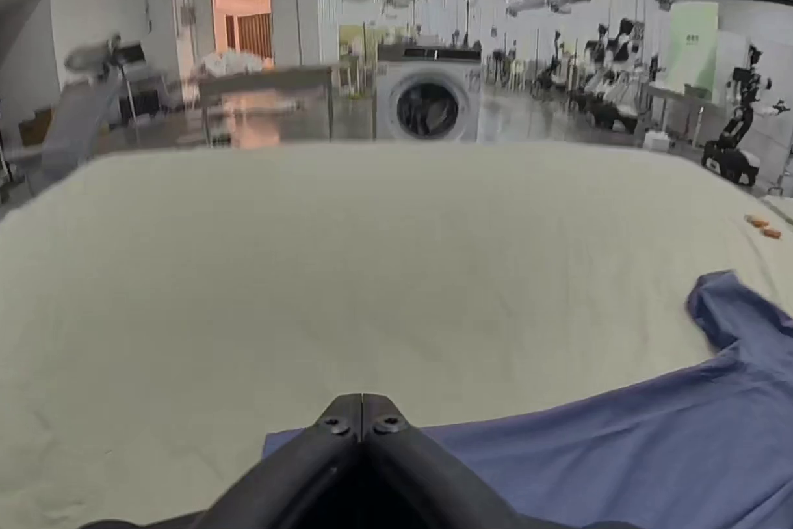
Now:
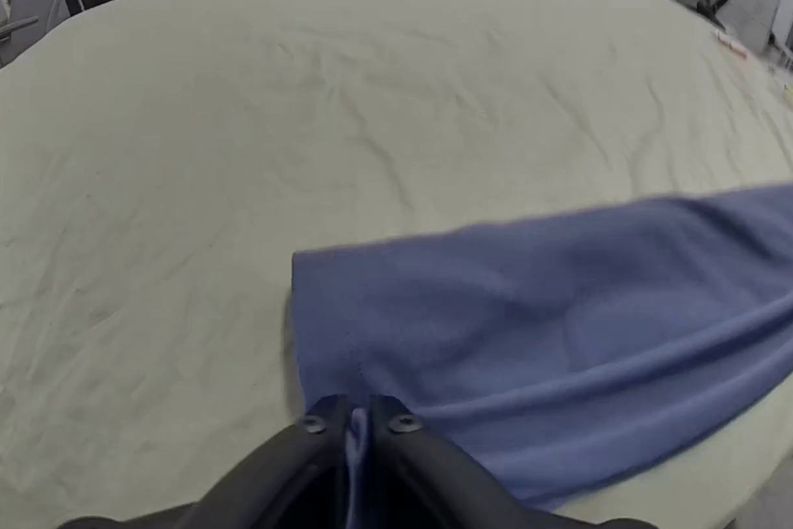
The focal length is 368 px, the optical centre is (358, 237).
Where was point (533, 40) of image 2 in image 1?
[561, 335]
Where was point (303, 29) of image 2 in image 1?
[304, 310]
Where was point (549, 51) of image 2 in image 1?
[577, 356]
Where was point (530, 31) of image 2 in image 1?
[560, 314]
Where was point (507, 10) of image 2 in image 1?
[538, 268]
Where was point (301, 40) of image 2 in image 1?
[299, 335]
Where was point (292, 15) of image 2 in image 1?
[299, 271]
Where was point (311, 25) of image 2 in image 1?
[314, 303]
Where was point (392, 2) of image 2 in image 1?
[410, 258]
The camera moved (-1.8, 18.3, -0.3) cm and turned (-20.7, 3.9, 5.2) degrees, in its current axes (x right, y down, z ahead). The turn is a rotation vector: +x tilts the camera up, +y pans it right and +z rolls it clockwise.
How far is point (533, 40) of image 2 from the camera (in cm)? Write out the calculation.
Same point in image 1: (561, 335)
Lens distortion: too large to triangulate
Depth by eye: about 35.3 cm
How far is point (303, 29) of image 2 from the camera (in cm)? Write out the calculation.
Same point in image 1: (304, 310)
Lens distortion: too large to triangulate
Depth by eye: about 37.6 cm
